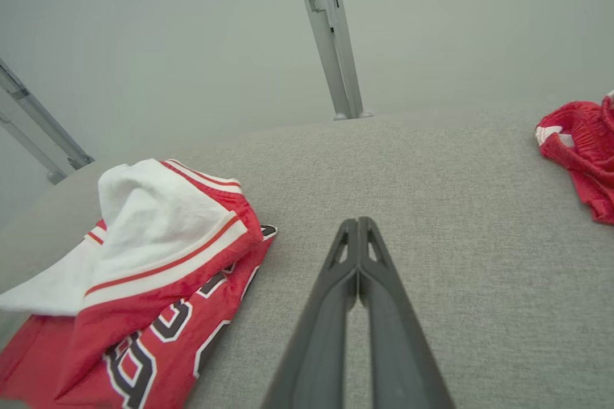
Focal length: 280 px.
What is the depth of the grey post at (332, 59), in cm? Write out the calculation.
Real span ≈ 7.6 cm
Edges: (321, 62), (352, 54)
Span in pixels = √((352 − 321)² + (62 − 54)²) = 32 px
Depth = focal length × real span ÷ span in pixels = 280 × 7.6 ÷ 32 = 66.5 cm
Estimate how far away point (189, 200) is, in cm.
19.8
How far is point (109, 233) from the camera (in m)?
0.20
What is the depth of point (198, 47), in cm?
66.8
